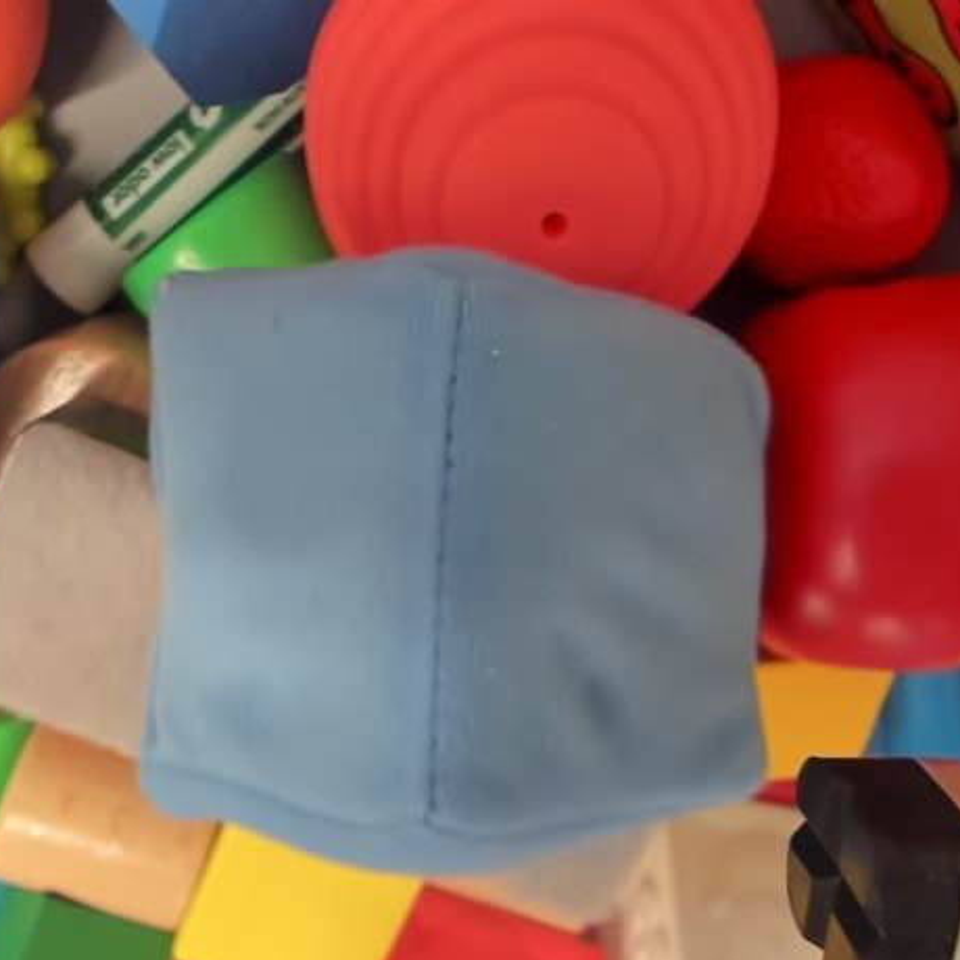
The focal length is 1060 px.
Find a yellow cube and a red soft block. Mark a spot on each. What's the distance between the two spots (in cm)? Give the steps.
Yellow cube: pixel (289, 923), depth ≈ 23.1 cm
Red soft block: pixel (464, 950), depth ≈ 25.1 cm
Difference in the image plane ≈ 4.1 cm
Depth difference = 25.1 - 23.1 = 2.0 cm
Distance = √(difference in the image plane² + depth difference²) = √(4.1² + 2.0²) = 4.6 cm
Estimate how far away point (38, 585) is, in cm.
17.7
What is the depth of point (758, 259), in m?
0.20
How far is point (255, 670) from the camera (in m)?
0.14
